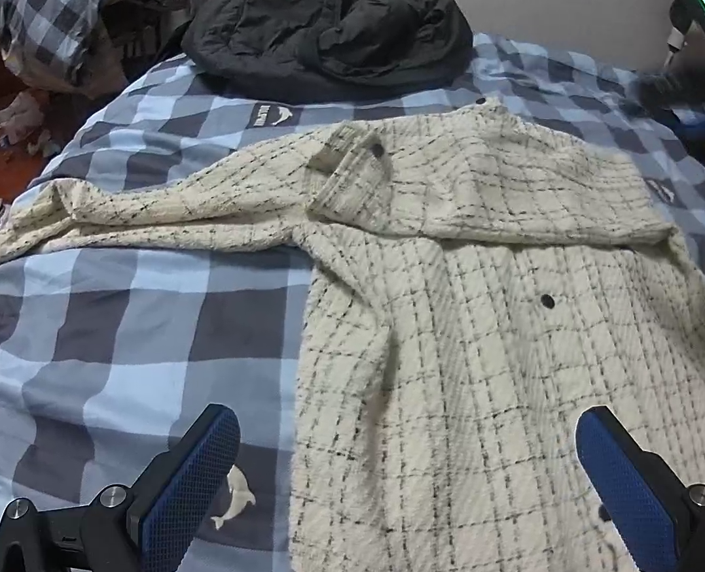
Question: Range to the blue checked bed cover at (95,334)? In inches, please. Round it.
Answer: 13 in.

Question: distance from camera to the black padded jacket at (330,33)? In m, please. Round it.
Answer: 0.60 m.

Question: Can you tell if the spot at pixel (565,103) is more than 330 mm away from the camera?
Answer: Yes.

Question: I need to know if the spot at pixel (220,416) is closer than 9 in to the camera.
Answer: Yes.

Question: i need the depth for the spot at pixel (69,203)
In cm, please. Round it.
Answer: 38 cm.

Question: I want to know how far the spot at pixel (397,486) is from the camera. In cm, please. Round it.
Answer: 23 cm.

